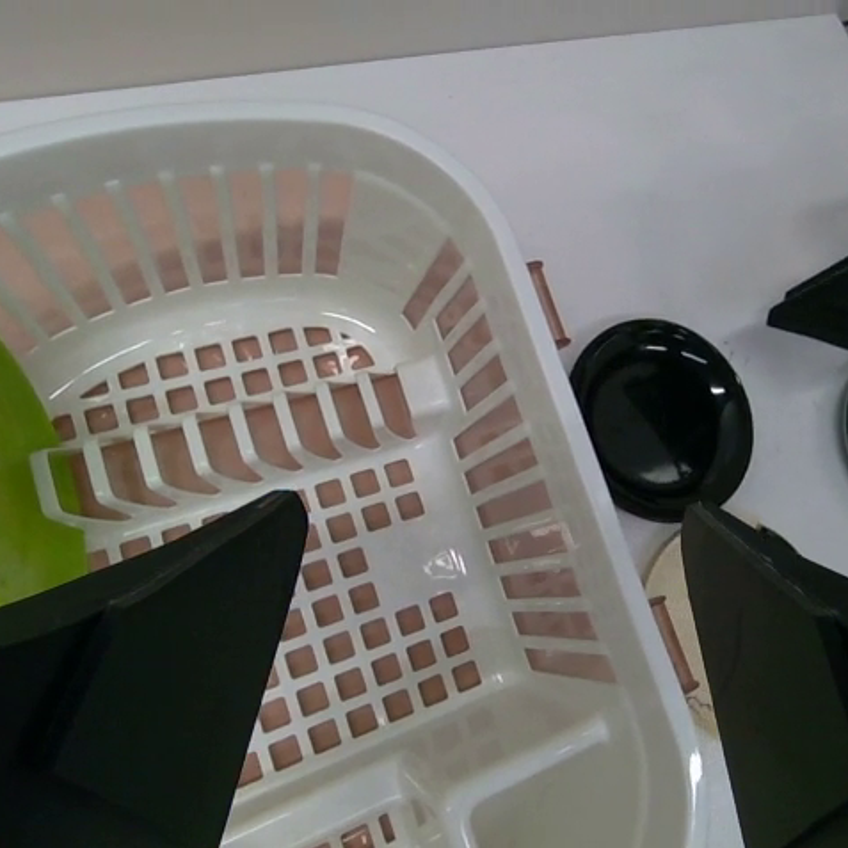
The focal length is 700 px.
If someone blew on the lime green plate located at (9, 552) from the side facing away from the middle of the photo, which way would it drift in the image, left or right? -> right
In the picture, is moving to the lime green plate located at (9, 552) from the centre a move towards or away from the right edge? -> away from
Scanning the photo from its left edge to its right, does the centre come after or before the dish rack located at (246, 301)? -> after
